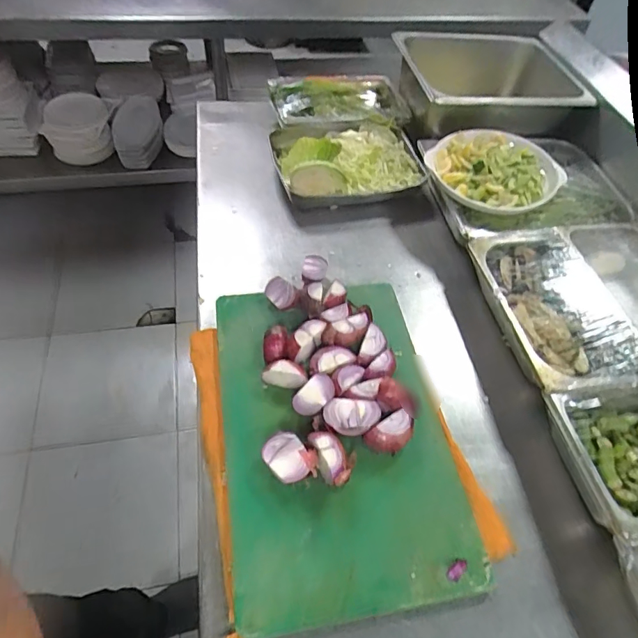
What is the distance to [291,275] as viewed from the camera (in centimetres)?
69.7

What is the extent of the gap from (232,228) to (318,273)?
171 mm

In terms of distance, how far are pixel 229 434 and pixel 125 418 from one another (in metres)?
1.00

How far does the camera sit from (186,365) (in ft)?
4.84

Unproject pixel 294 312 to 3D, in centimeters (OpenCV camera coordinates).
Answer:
(-3.3, -0.9, 62.1)

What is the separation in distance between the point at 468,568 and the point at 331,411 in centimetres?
20.7

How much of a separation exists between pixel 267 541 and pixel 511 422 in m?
0.34

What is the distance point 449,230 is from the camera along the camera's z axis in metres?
0.79

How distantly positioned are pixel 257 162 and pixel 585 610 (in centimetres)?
78.2

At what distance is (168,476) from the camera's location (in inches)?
51.02

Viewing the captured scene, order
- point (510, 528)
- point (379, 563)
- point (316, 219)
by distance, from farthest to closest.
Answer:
point (316, 219), point (510, 528), point (379, 563)

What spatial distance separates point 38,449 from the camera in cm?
134.0

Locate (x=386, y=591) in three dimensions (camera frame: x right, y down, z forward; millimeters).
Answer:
(64, 260, 444)

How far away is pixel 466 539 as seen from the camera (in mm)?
478

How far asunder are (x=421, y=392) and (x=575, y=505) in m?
0.21

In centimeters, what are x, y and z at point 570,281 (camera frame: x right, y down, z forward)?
(34.5, -5.1, 63.9)

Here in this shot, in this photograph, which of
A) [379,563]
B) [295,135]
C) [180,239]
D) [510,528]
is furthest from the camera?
[180,239]

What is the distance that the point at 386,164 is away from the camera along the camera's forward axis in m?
0.85

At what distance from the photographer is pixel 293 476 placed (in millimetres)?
475

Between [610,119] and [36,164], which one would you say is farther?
[36,164]

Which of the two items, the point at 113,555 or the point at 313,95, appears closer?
the point at 313,95

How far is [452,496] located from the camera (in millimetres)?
509

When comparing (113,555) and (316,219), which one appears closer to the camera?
(316,219)
